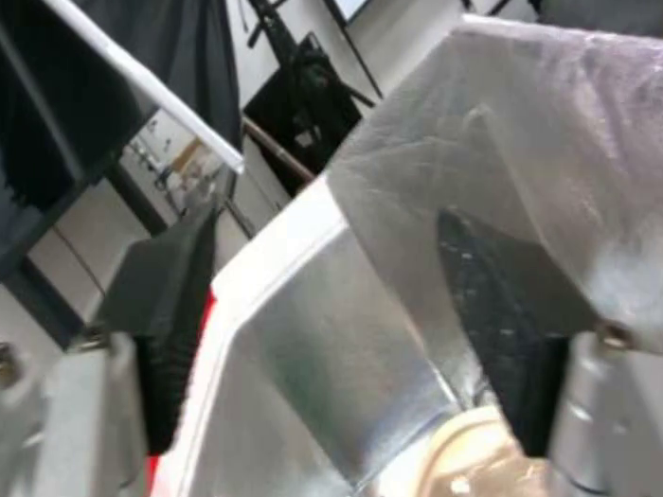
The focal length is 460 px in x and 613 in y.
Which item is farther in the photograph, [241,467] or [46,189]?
[46,189]

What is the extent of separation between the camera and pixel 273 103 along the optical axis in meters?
2.54

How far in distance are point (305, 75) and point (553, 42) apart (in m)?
1.64

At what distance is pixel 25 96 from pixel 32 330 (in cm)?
34.0

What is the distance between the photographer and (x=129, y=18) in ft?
3.22

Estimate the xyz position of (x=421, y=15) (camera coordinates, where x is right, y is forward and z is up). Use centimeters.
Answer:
(51.3, 267.3, 101.4)

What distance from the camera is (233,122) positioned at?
1.19 meters

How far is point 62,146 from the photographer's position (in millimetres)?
852

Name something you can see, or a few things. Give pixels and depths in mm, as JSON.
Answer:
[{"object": "bag", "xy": [571, 122], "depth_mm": 215}]

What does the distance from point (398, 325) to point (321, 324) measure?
0.06m

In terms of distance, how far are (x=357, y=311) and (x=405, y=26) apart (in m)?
2.58

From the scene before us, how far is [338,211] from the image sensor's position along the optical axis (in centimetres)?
30.0

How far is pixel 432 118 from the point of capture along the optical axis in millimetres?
300

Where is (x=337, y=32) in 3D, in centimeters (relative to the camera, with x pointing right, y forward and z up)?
(2.8, 236.9, 84.4)

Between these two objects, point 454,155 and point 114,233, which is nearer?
point 454,155

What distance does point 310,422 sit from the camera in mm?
345

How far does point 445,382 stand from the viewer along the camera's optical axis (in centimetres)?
37.8
